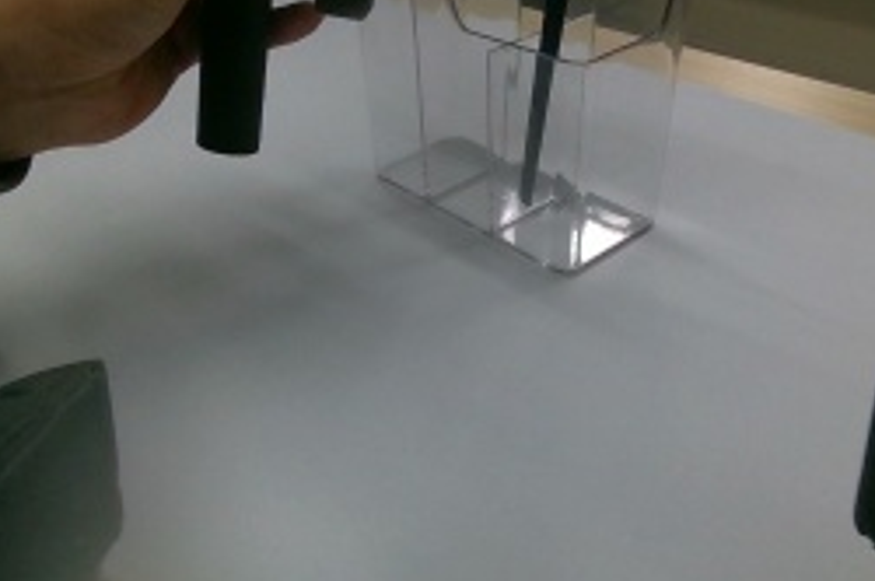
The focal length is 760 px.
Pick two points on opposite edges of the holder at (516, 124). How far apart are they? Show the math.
Actual size ~ 13.0 cm
Edges: (368, 85), (666, 125)
Apparent size = sqrt((666 - 368)**2 + (125 - 85)**2) = 301 px
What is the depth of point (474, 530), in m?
0.213
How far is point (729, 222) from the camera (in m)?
0.323
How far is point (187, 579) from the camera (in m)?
0.207
